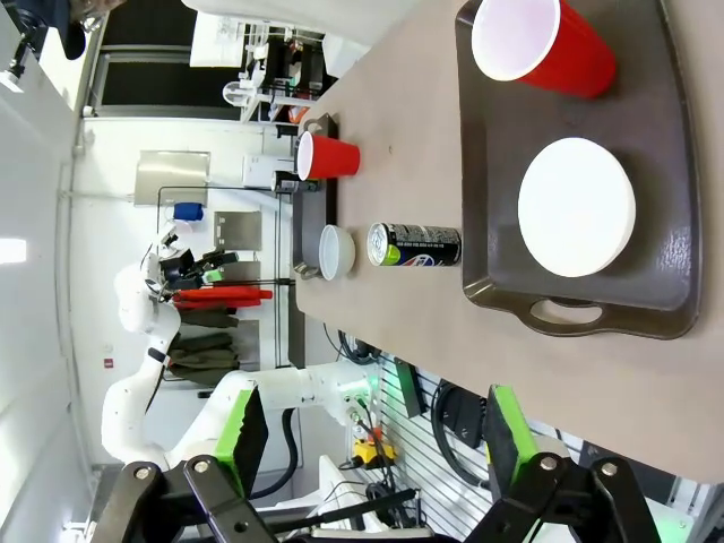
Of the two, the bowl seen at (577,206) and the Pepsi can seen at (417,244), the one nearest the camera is the bowl.
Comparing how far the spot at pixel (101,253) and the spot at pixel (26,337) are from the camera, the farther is the spot at pixel (101,253).
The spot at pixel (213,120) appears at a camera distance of 3.59 metres.
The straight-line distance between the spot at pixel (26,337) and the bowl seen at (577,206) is 3.47 metres.
